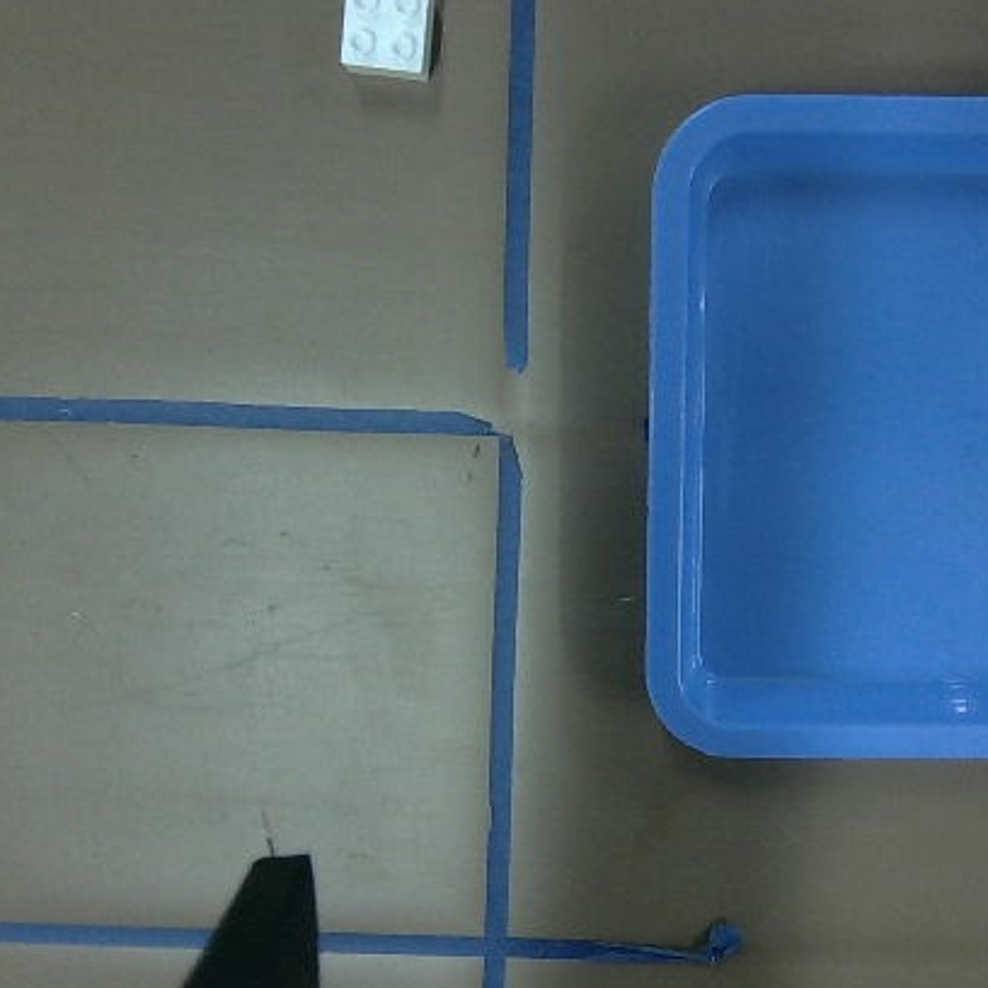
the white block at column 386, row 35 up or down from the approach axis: up
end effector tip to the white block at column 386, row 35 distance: 36cm
